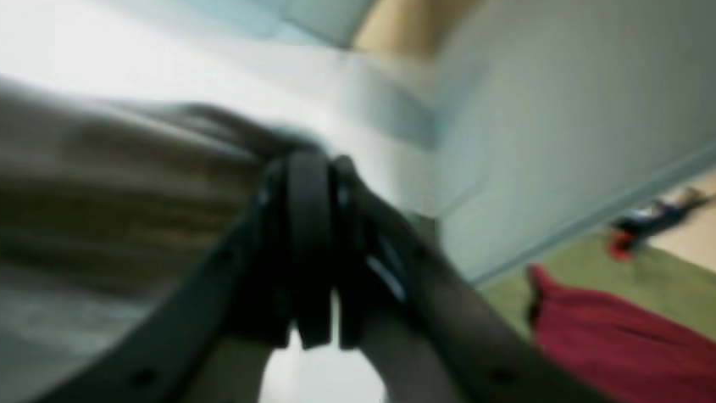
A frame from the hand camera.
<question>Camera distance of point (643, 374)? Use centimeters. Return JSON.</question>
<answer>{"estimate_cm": 62.9}</answer>
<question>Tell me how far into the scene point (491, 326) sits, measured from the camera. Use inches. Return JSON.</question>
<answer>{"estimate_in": 2.7}</answer>
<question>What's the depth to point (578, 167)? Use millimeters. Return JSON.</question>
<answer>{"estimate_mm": 410}</answer>
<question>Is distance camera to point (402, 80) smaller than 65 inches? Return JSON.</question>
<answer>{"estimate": true}</answer>
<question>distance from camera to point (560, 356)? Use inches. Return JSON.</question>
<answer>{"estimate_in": 22.6}</answer>
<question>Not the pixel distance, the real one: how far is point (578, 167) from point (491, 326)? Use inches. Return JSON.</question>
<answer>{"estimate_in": 15.1}</answer>
